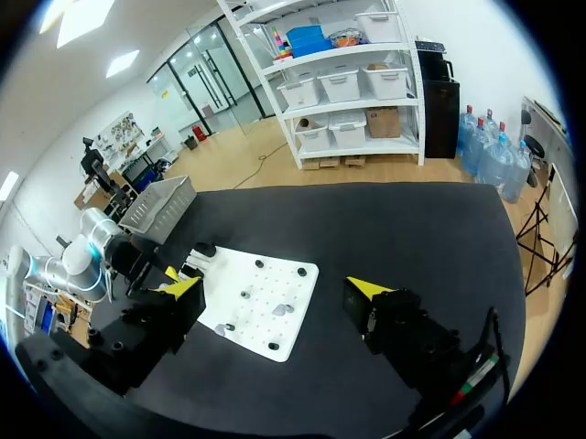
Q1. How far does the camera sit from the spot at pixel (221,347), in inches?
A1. 9.7

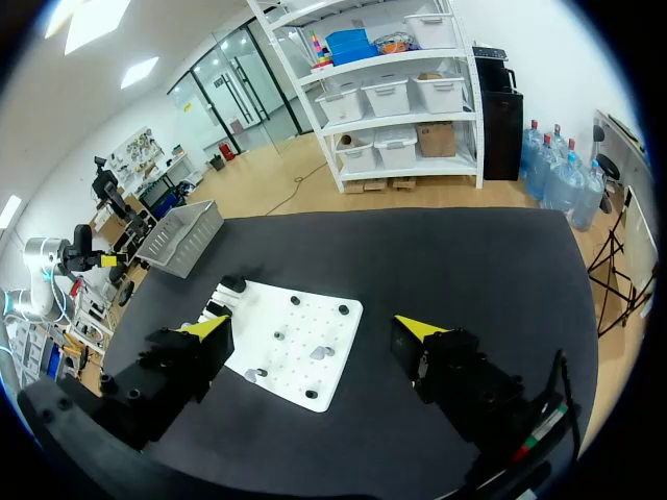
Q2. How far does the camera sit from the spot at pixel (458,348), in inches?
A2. 2.4

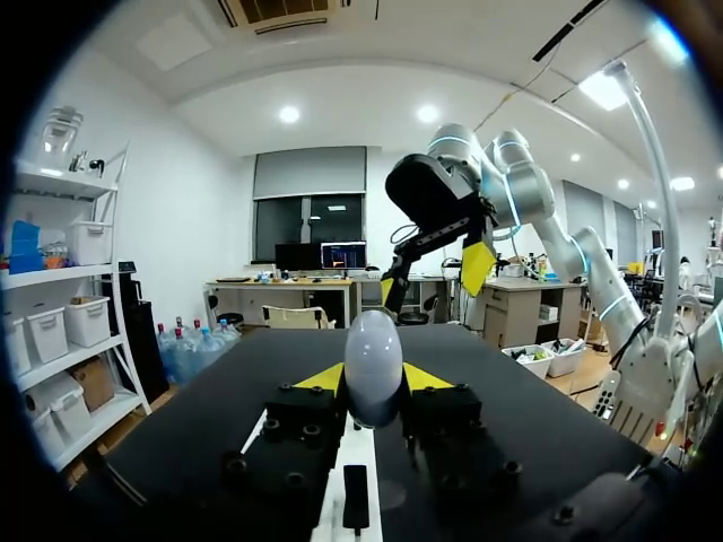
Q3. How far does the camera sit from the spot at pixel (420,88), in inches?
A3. 61.8

